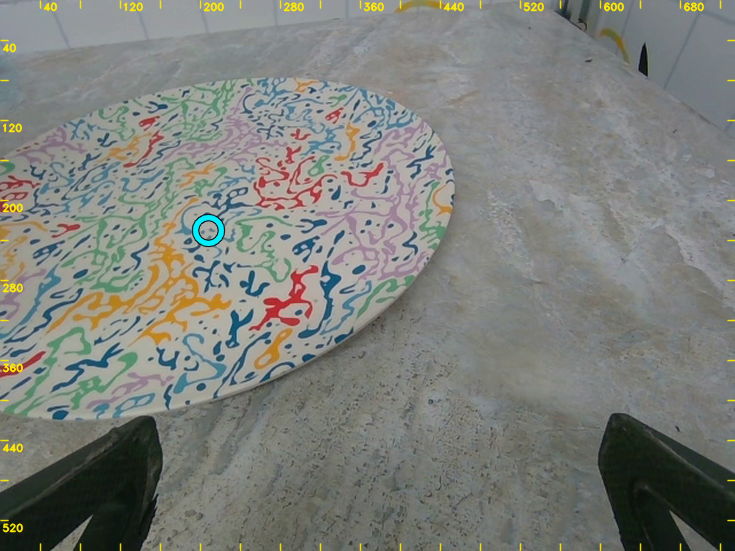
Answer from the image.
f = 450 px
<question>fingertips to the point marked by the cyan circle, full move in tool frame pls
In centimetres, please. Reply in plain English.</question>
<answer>8.0 cm to the left, 0.0 cm up and 12.7 cm forward from the fingertips.</answer>
